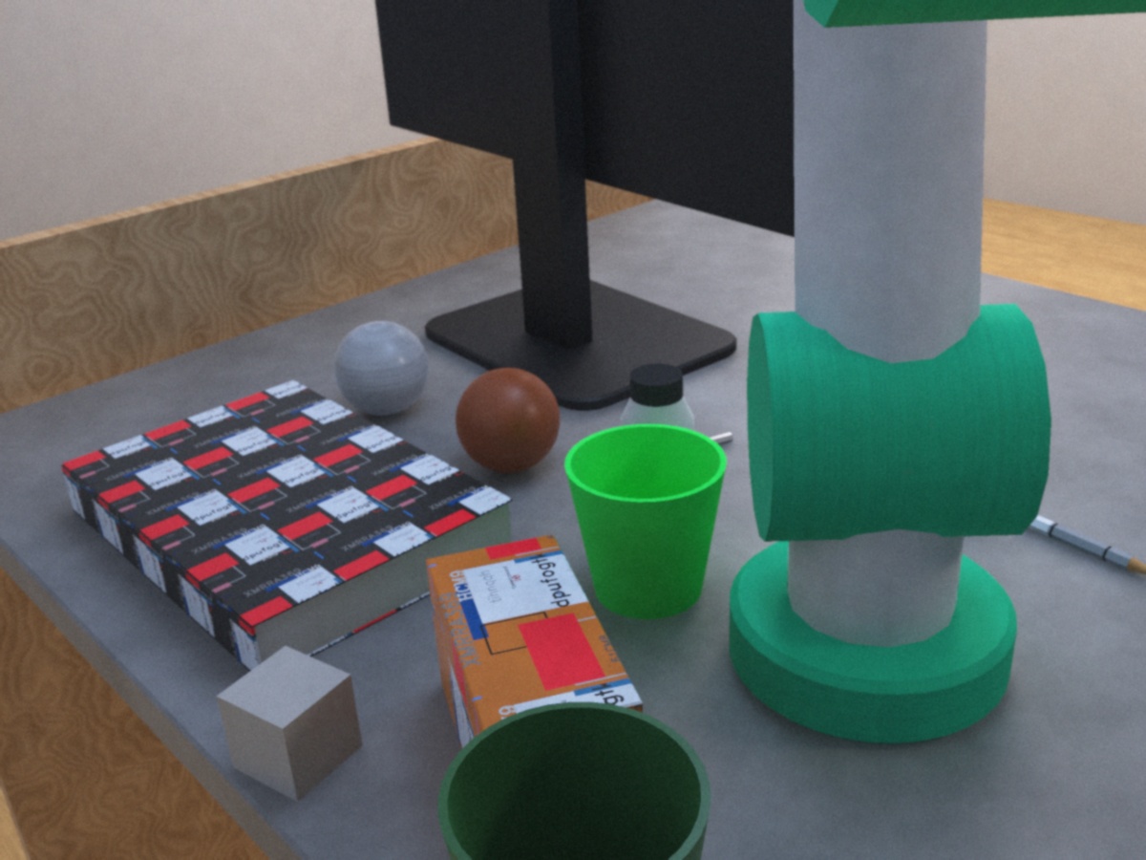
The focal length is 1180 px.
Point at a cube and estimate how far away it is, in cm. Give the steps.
Location: (290, 721)
Edge pixels: (235, 767), (345, 672)
Size in pixels = √((345 − 235)² + (767 − 672)²) = 145 px
Real size ≈ 6.6 cm
Depth = focal length × real size ÷ size in pixels = 1180 × 6.6 ÷ 145 = 53.7 cm
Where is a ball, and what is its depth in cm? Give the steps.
Location: (381, 368)
Edge pixels: (333, 368), (428, 368)
Size in pixels = 428 − 333 = 95 px
Real size ≈ 6.5 cm
Depth = focal length × real size ÷ size in pixels = 1180 × 6.5 ÷ 95 = 80.7 cm
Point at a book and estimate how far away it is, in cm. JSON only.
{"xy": [283, 518], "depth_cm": 65.6}
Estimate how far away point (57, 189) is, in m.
2.996
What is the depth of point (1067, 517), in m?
0.680
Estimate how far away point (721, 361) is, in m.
0.898
